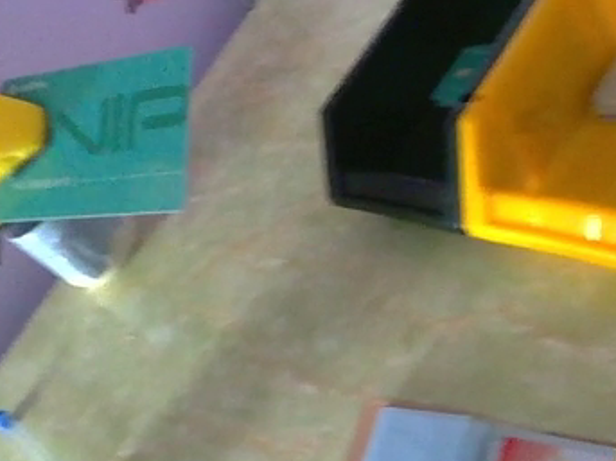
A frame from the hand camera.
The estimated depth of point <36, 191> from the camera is 0.236 m.
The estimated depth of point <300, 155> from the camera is 0.607 m.
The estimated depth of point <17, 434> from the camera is 0.604 m.
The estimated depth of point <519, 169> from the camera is 0.412 m.
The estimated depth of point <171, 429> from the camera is 0.495 m.
